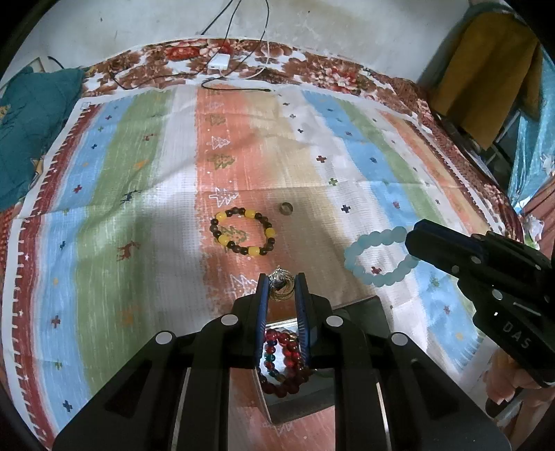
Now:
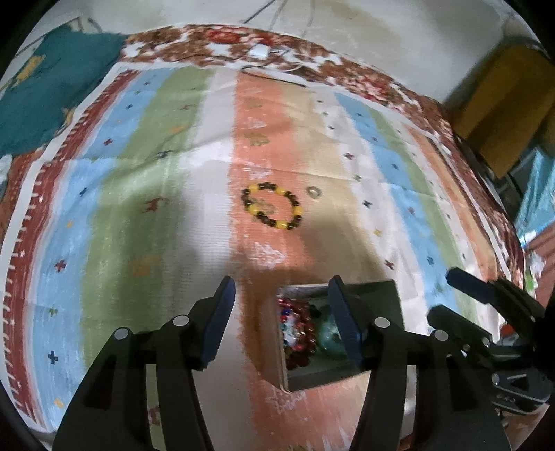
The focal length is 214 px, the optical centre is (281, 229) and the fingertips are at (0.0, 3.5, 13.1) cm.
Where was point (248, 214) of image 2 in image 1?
[220, 245]
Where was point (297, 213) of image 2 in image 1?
[270, 235]
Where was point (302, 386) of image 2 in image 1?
[286, 421]
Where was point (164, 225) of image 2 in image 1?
[140, 271]
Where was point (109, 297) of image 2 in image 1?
[103, 348]
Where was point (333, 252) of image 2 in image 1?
[313, 270]
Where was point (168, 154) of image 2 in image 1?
[133, 195]
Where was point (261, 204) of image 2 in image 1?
[231, 233]
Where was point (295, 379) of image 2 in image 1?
[279, 407]
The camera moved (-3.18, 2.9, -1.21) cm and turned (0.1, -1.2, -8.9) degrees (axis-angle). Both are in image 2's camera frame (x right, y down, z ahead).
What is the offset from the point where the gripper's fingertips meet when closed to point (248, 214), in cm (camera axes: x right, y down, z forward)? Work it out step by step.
In image 1: (220, 245)
Lens distortion: too large to triangulate
Depth by eye ~ 27.2 cm
Right of the camera = (x - centre x) * depth / focal length = (248 - 281) * 27.2 / 214 = -4.2 cm
Down from the camera = (y - centre y) * depth / focal length = (214 - 229) * 27.2 / 214 = -1.9 cm
Offset = (right, down, depth) - fingertips = (-4.2, -1.9, 27.2) - (0.0, 3.5, 13.1) = (-4.2, -5.4, 14.1) cm
Is that point where the fingertips would close? no
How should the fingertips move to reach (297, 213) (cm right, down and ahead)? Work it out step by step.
In image 1: (270, 235)
Lens distortion: small
With the camera's turn undone = (270, 235) rotated by (-0.1, 1.2, 8.9) degrees = (274, 234)
Parallax in x = 274 - 297 = -23 px
Pixels from centre = 274 - 281 = -7 px
Depth = (focal length * move right - pixels from centre * move ahead) / parallax = (214 * (-3.18) - (-7) * (-1.21)) / (-23) = (-680.52 - 8.47) / (-23) = -688.99 / (-23) = 30.0 cm
Right of the camera = (x - centre x) * depth / focal length = (297 - 281) * 30.0 / 214 = 2.2 cm
Down from the camera = (y - centre y) * depth / focal length = (213 - 229) * 30.0 / 214 = -2.2 cm
Offset = (right, down, depth) - fingertips = (2.2, -2.2, 30.0) - (0.0, 3.5, 13.1) = (2.2, -5.7, 16.9) cm
Is that point where the fingertips would close? no
